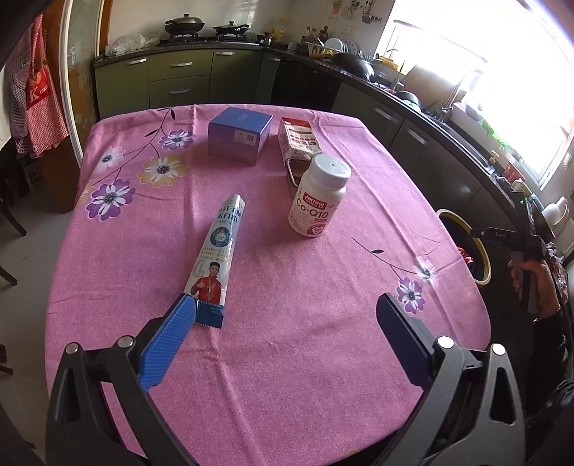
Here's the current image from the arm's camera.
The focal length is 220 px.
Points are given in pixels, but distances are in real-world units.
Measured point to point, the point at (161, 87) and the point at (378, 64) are 1533 millimetres apart.
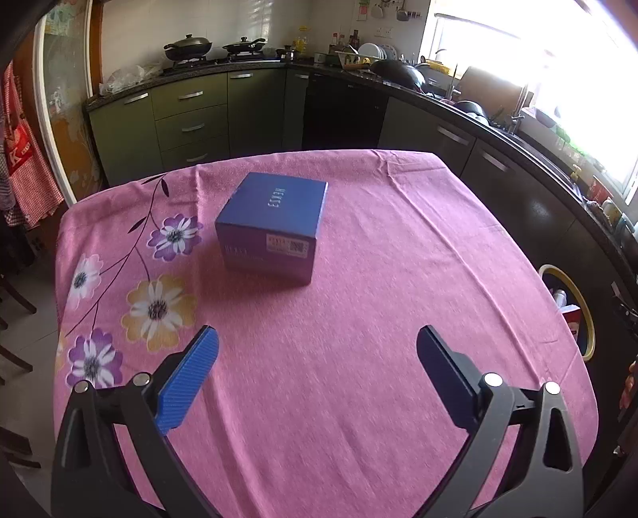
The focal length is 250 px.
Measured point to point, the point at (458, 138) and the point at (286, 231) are 778 millimetres apart.
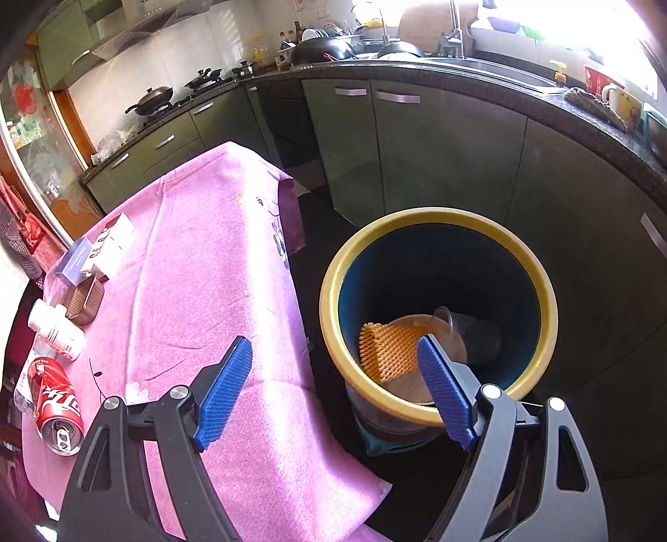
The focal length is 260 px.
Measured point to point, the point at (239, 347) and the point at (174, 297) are 157 millimetres apart.
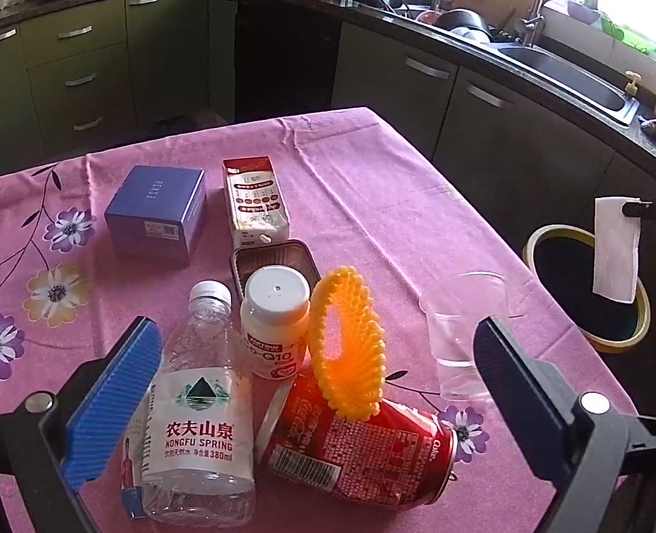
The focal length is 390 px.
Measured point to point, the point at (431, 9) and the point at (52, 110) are 1570 millimetres apart.
